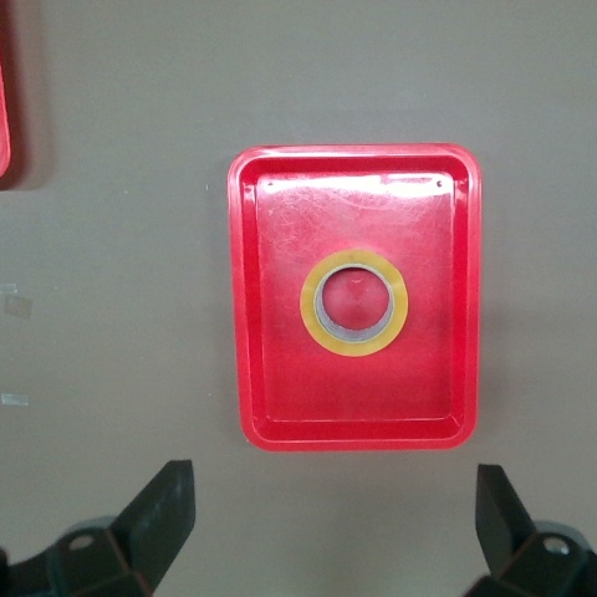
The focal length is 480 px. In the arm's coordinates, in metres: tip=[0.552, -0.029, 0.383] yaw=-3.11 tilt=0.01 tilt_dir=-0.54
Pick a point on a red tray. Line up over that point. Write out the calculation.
Red tray: at (356, 239)
Spot straight below the gripper: (361, 314)
Offset right in the image ≈ -0.004 m
Offset up in the image ≈ 0.085 m
Image right, in the arm's axes = (cos(yaw), sin(yaw)) = (cos(-3.11), sin(-3.11)) = (-1.000, -0.032)
Image up, in the arm's axes = (-sin(yaw), cos(yaw)) = (0.032, -1.000)
Move = offset right × image right + offset up × image up = -0.004 × (-1.000, -0.032) + 0.085 × (0.032, -1.000) = (0.007, -0.085) m
New position = tip + move = (0.552, -0.029) + (0.007, -0.085) = (0.559, -0.114) m
Distance to move = √(0.007² + (-0.085)²) = 0.085 m
Already lined up (within 0.02 m)? 0.085 ≥ 0.02, so no
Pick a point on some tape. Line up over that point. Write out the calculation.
Tape: at (341, 341)
Spot straight below the gripper: (361, 314)
Offset right in the image ≈ -0.021 m
Offset up in the image ≈ -0.020 m
Image right, in the arm's axes = (cos(yaw), sin(yaw)) = (cos(-3.11), sin(-3.11)) = (-1.000, -0.032)
Image up, in the arm's axes = (-sin(yaw), cos(yaw)) = (0.032, -1.000)
Move = offset right × image right + offset up × image up = -0.021 × (-1.000, -0.032) + (-0.020) × (0.032, -1.000) = (0.020, 0.021) m
New position = tip + move = (0.552, -0.029) + (0.020, 0.021) = (0.572, -0.008) m
Distance to move = √(0.020² + 0.021²) = 0.029 m
Already lined up (within 0.02 m)? 0.029 ≥ 0.02, so no
